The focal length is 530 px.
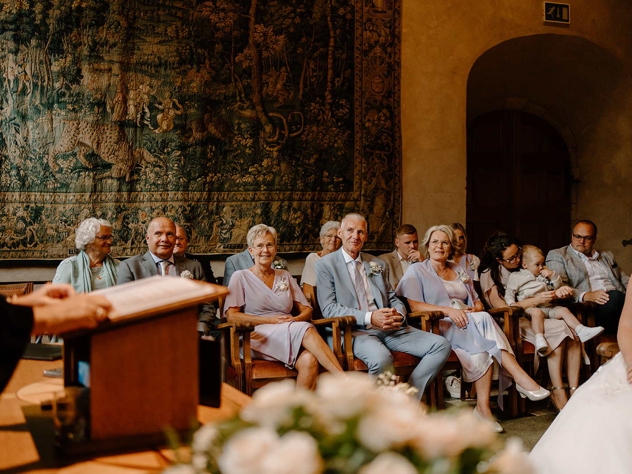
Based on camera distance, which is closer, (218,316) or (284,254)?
(218,316)

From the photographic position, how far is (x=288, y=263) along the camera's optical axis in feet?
19.7

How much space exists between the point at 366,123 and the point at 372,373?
3249 mm

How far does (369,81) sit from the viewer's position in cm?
625

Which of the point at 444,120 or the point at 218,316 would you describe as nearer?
the point at 218,316

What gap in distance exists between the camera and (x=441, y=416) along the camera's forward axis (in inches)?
29.2

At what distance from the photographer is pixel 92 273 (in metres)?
4.45

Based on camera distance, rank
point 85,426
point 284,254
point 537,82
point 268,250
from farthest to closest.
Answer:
point 537,82 > point 284,254 > point 268,250 > point 85,426

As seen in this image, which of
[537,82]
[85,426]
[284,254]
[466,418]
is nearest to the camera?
[466,418]

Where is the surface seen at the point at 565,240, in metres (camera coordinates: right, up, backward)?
(3.88, -0.05, -8.40)

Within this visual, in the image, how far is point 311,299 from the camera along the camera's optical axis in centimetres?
465

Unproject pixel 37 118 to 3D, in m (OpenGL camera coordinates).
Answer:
(-2.76, 1.17, -5.17)

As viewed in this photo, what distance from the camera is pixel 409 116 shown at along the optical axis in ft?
21.2

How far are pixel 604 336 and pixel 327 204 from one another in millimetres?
3051

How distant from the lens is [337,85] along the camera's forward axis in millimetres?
6120

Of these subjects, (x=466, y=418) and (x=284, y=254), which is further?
(x=284, y=254)

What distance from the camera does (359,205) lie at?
620 centimetres

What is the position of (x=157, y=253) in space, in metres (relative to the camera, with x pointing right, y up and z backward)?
(-1.32, -0.14, -4.39)

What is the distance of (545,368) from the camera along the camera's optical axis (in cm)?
494

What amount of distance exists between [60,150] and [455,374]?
444 centimetres

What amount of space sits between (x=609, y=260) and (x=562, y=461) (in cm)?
420

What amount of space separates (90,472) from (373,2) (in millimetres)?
6223

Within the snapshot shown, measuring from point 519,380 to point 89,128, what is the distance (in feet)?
15.1
